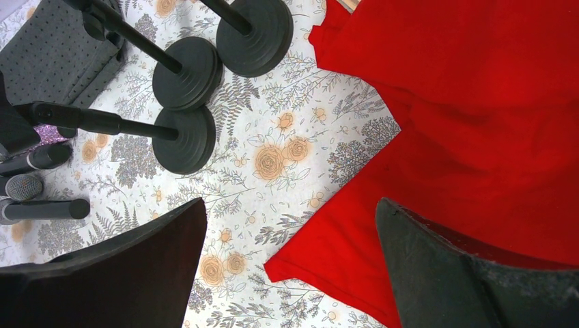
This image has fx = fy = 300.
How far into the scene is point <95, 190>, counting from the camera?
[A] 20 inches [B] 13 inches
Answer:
[A]
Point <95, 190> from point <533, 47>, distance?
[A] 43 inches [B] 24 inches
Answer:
[B]
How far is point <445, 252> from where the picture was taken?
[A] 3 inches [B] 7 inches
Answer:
[A]
